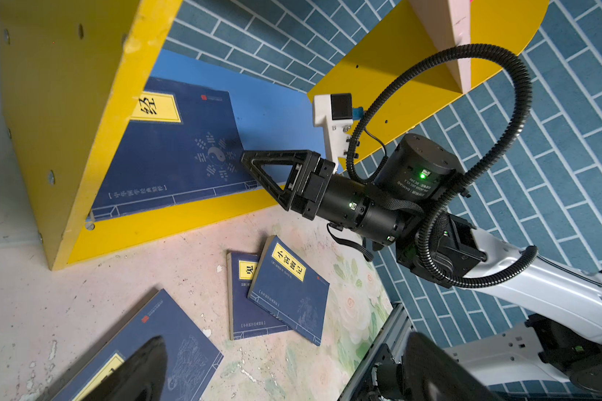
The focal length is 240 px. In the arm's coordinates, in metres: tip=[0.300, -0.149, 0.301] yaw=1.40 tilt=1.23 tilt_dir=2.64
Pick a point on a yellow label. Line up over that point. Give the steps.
Yellow label: pixel (281, 254)
Going straight down, the gripper lands at: (102, 380)
Gap right in the image ≈ 0.232 m
Gap up in the image ≈ 0.196 m
Image right, in the arm's axes = (cos(yaw), sin(yaw)) = (cos(1.40), sin(1.40)) = (0.170, 0.985)
Image up, in the arm's axes = (-sin(yaw), cos(yaw)) = (-0.985, 0.170)
Move = gap right × image right + gap up × image up = 0.232 × (0.170, 0.985) + 0.196 × (-0.985, 0.170) = (-0.154, 0.262) m
Goal = tip + move = (0.300, -0.149) + (-0.154, 0.262) = (0.146, 0.113) m
Length of the move = √((-0.154)² + 0.262²) = 0.304 m
Already lined up (within 0.02 m)? 0.304 ≥ 0.02, so no
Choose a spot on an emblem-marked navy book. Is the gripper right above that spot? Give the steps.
Emblem-marked navy book: pixel (288, 289)
Going straight down, the gripper lands at: (102, 380)
Gap right in the image ≈ 0.260 m
Gap up in the image ≈ 0.140 m
Image right, in the arm's axes = (cos(yaw), sin(yaw)) = (cos(1.40), sin(1.40)) = (0.170, 0.985)
Image up, in the arm's axes = (-sin(yaw), cos(yaw)) = (-0.985, 0.170)
Move = gap right × image right + gap up × image up = 0.260 × (0.170, 0.985) + 0.140 × (-0.985, 0.170) = (-0.094, 0.280) m
Goal = tip + move = (0.300, -0.149) + (-0.094, 0.280) = (0.206, 0.131) m
Length of the move = √((-0.094)² + 0.280²) = 0.295 m
Lined up (within 0.02 m)? 0.295 ≥ 0.02, so no
